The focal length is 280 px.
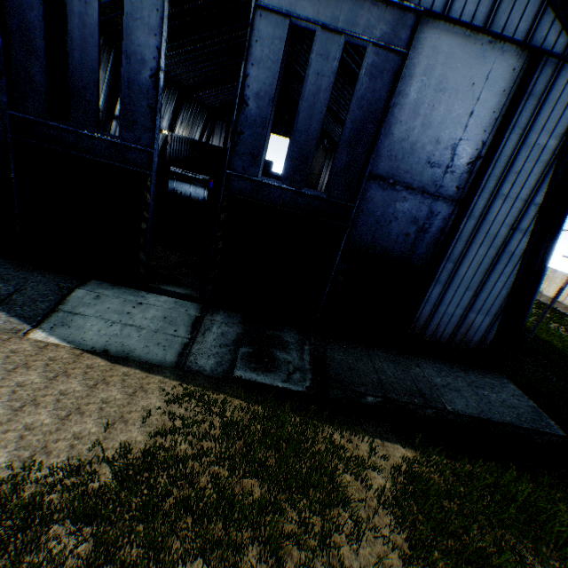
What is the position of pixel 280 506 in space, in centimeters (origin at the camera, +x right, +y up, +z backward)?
(-6, -462, -591)

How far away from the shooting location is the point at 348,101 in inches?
1110

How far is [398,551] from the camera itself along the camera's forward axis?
5691 millimetres

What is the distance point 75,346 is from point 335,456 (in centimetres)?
799

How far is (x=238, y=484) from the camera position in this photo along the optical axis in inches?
240

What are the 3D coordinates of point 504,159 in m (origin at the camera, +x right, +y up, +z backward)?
(7.33, 4.14, -9.44)

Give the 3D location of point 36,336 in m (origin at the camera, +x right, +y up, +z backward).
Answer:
(-7.31, -1.56, -8.40)

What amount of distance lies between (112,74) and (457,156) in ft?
85.2

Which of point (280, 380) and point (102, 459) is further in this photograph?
point (280, 380)

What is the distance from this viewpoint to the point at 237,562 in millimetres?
4727

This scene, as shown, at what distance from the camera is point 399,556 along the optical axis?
5562 millimetres

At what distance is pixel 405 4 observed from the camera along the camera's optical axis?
7820 mm

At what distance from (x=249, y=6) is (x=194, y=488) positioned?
2864cm

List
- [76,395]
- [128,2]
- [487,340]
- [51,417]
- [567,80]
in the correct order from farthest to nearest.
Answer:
[487,340]
[567,80]
[128,2]
[76,395]
[51,417]

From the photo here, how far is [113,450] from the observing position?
6070 mm

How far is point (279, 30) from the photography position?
26.6ft

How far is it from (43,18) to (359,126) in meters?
9.62

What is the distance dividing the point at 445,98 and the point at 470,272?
6159 millimetres

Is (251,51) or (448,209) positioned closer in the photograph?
(251,51)

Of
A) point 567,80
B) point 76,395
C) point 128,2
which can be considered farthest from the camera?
point 567,80

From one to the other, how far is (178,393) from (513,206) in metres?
12.6

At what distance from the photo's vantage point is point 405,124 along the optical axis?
909cm
